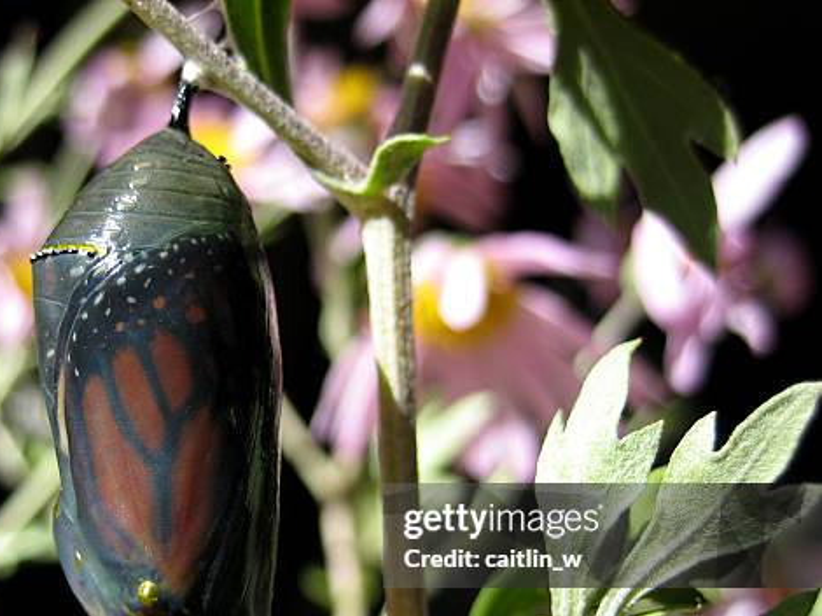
[INFO] spatial distance the pink flower at (481, 345) to the pink petal at (544, 256): 11 millimetres.
[INFO] the green stem at (399, 468) camera distance: 103 millimetres.
[INFO] est. distance the green stem at (399, 468) to the green leaf at (595, 478): 13 millimetres.
[INFO] distance from camera to the pink petal at (544, 256): 154 millimetres.
[INFO] the chrysalis casing at (165, 405) depth from viewpoint: 94 millimetres.
